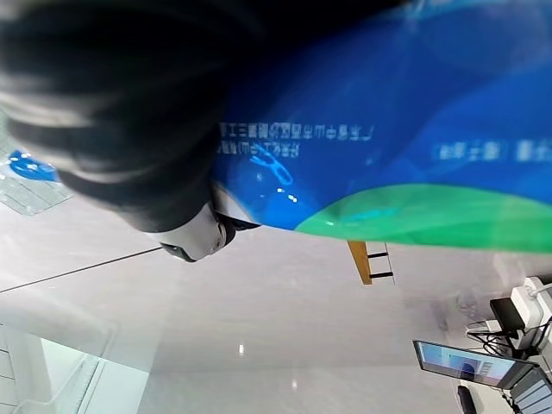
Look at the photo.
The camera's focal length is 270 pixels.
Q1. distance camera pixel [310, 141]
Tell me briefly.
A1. The camera is 81 mm from pixel [310, 141].

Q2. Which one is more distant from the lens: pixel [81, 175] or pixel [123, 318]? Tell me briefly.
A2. That would be pixel [123, 318].

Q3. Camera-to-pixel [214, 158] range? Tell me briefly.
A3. That's 80 mm.

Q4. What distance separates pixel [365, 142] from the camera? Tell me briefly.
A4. The camera is 74 mm from pixel [365, 142].

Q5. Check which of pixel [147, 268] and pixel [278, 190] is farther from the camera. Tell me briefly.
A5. Probably pixel [147, 268].

